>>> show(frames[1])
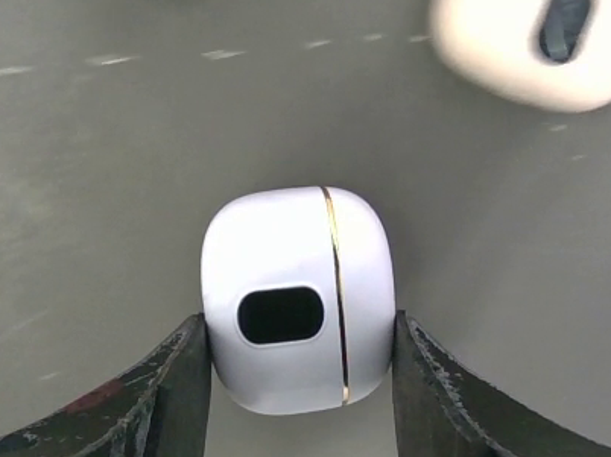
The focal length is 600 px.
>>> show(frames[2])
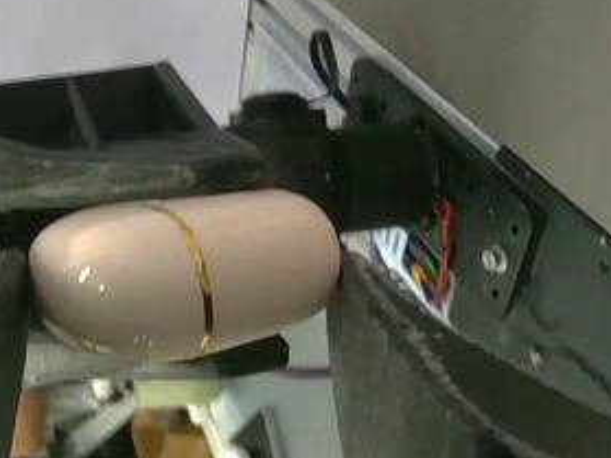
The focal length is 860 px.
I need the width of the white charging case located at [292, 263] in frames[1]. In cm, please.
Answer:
4.3
